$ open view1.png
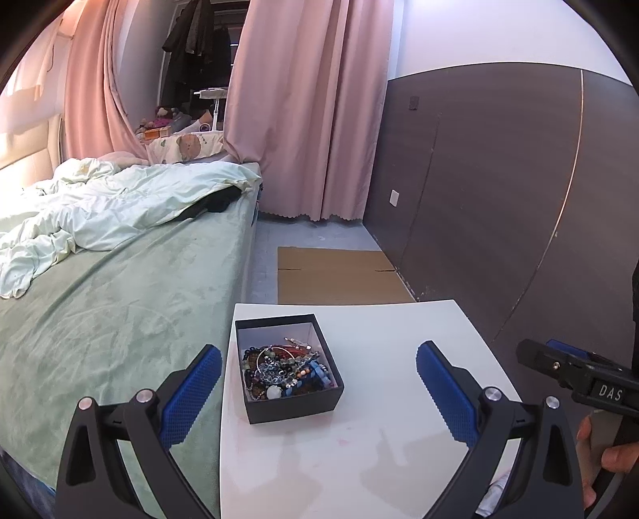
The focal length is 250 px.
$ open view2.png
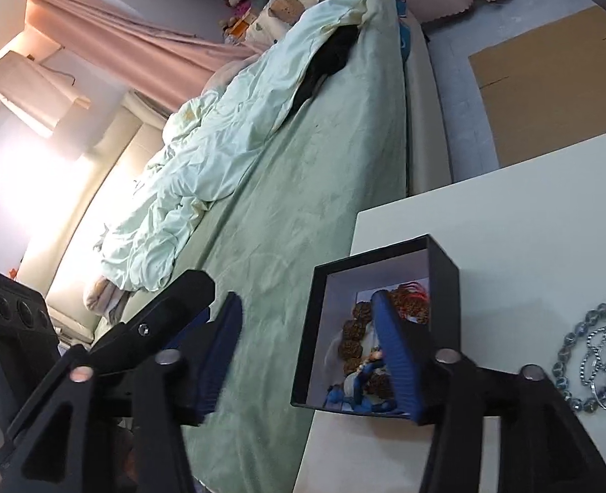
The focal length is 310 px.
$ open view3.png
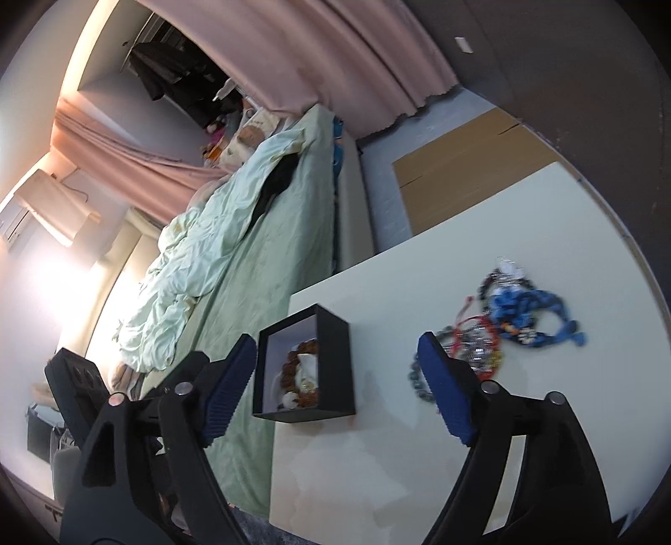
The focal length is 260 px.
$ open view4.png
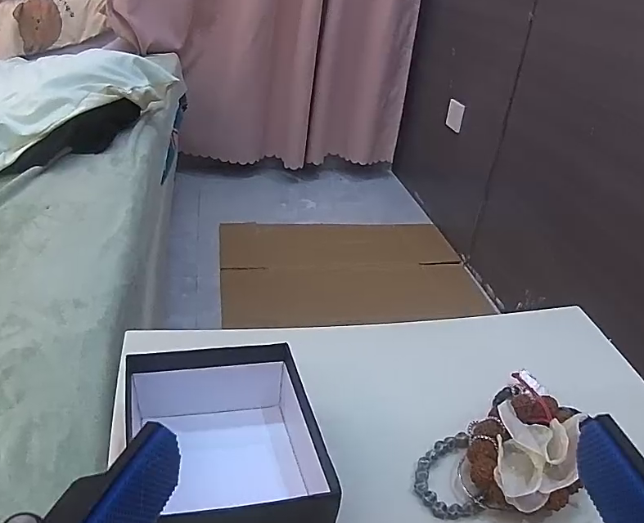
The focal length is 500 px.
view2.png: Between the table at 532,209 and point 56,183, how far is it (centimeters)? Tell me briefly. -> Straight-line distance, point 56,183 to the table at 532,209: 243.9 cm.
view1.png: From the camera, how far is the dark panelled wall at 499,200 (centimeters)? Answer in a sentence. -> Relative to the camera, the dark panelled wall at 499,200 sits at a depth of 65.3 cm.
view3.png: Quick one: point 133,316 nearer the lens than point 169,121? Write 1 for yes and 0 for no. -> 1
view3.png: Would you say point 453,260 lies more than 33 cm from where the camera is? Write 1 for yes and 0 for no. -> 0
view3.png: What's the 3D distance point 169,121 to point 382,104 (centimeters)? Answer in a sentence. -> The distance of point 169,121 from point 382,104 is about 200.7 cm.
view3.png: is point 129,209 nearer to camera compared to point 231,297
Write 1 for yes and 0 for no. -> 0
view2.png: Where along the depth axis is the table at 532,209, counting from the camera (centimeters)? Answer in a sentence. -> From the lens, the table at 532,209 is about 18.7 cm away.
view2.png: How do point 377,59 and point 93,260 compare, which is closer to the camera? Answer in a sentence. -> Of point 93,260 and point 377,59, the one nearer the lens is point 377,59.
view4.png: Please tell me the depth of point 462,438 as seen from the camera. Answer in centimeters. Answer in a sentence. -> Looking through the camera, point 462,438 is about 32.8 cm away.
